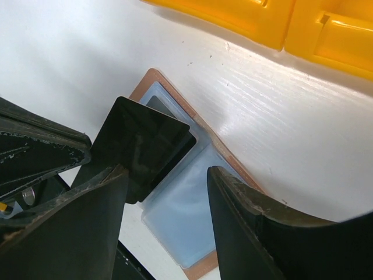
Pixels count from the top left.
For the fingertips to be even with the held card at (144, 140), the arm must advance 1 in.
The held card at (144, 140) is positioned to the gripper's left.
